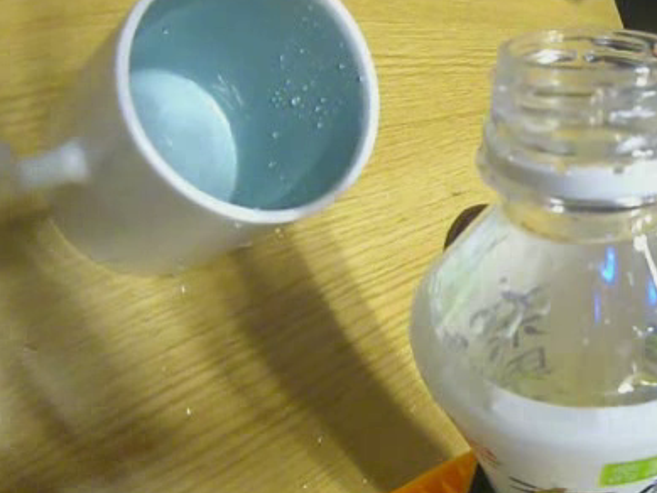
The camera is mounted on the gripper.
the white mug at 205,129 or pixel 399,242 nearer to camera
the white mug at 205,129
Verify: pixel 517,10 has smaller depth from the camera than the round wooden table at 174,409.
no
whats closer to the camera pixel 401,48 or pixel 642,284
pixel 642,284
camera to pixel 514,135 distance pls
Give it in inches.
roughly 2.7 inches
Depth estimate for pixel 551,309, please. Give it in inches.
roughly 2.9 inches
